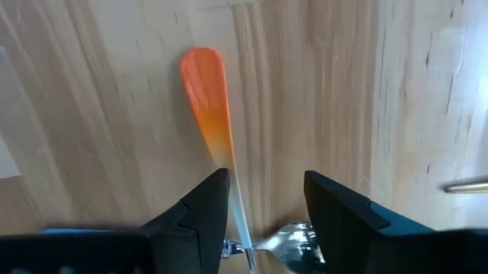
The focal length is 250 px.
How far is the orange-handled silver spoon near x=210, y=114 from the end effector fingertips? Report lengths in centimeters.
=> 4 centimeters
